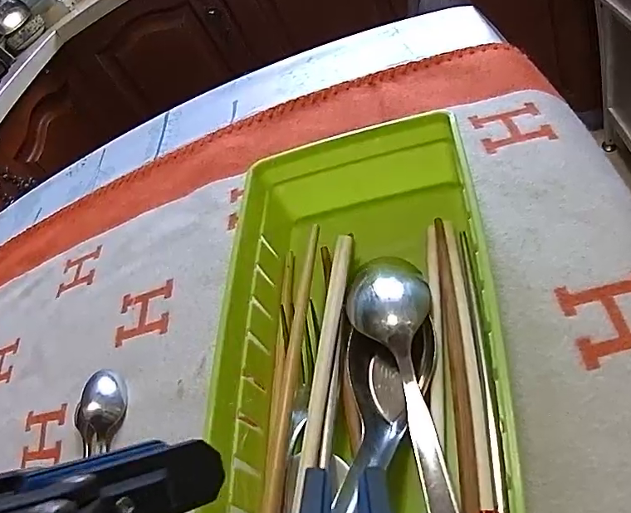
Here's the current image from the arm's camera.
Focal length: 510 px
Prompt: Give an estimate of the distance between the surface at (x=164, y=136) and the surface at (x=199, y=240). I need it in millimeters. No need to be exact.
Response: 201 mm

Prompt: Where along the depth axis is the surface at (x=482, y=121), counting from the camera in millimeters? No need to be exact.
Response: 311 mm

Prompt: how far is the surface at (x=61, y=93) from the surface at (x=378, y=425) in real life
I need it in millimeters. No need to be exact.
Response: 1018 mm

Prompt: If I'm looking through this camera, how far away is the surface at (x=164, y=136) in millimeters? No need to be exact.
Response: 495 mm

